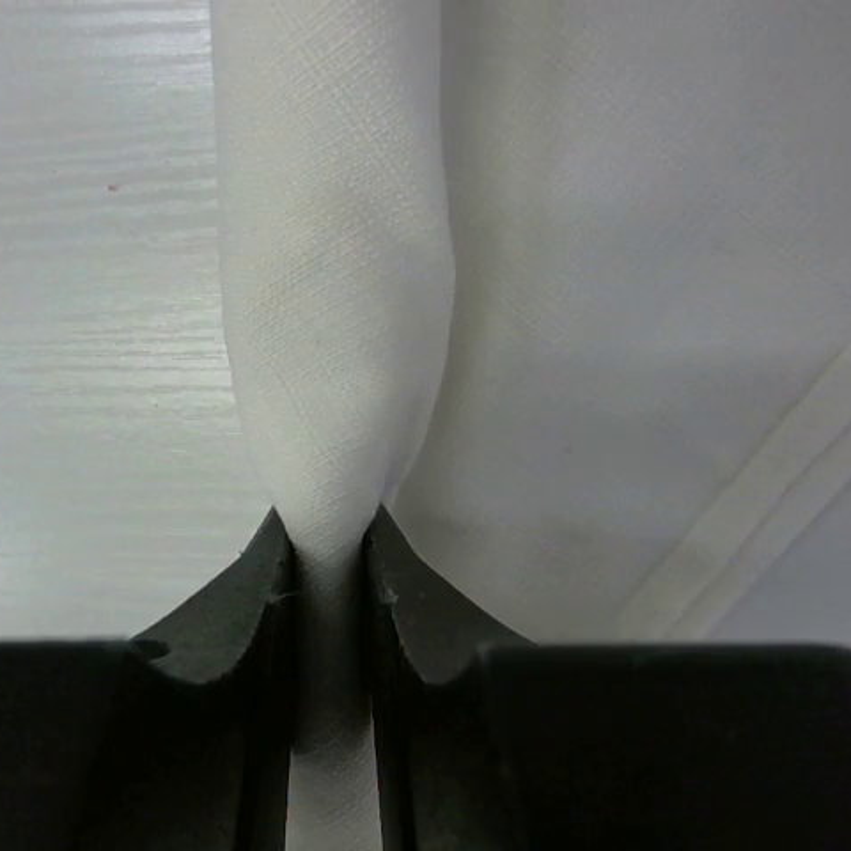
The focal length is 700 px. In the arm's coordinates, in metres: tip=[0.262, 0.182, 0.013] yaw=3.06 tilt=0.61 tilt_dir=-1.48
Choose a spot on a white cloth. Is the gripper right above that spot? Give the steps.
White cloth: at (663, 185)
Where the gripper would land: (329, 523)
Error right in the image ≈ 0.063 m
Error up in the image ≈ 0.069 m
Image right, in the arm's axes = (cos(yaw), sin(yaw)) = (cos(3.06), sin(3.06)) = (-0.997, 0.082)
Image up, in the arm's axes = (-sin(yaw), cos(yaw)) = (-0.082, -0.997)
Move = error right × image right + error up × image up = 0.063 × (-0.997, 0.082) + 0.069 × (-0.082, -0.997) = (-0.068, -0.064) m
New position = tip + move = (0.262, 0.182) + (-0.068, -0.064) = (0.194, 0.118) m
Distance to move = √((-0.068)² + (-0.064)²) = 0.093 m
Lined up (within 0.02 m)? 0.093 ≥ 0.02, so no
